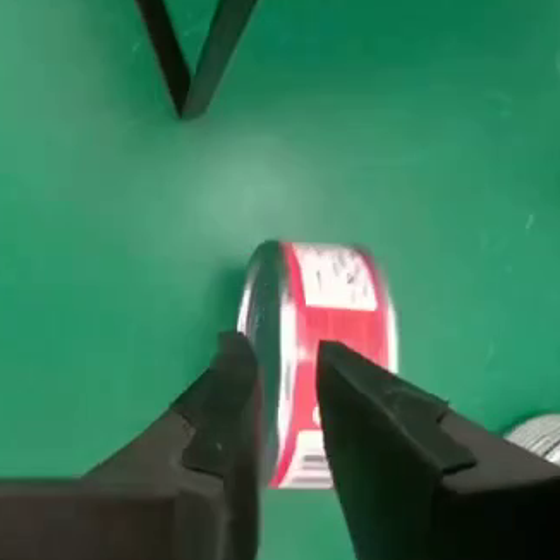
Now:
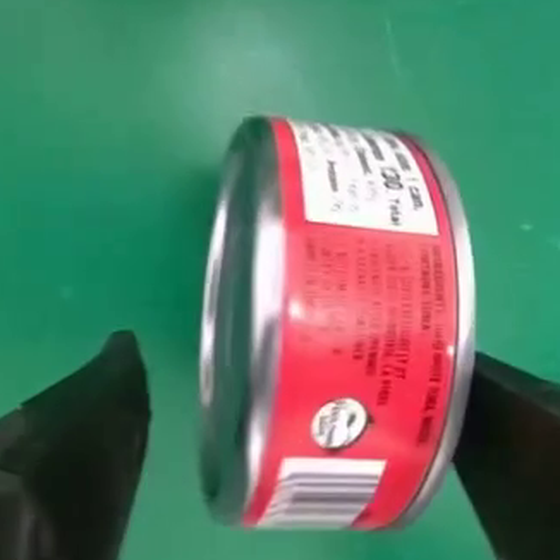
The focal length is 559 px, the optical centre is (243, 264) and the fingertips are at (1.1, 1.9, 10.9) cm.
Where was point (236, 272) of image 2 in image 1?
[265, 331]
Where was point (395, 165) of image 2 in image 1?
[353, 271]
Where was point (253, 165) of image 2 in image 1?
[274, 272]
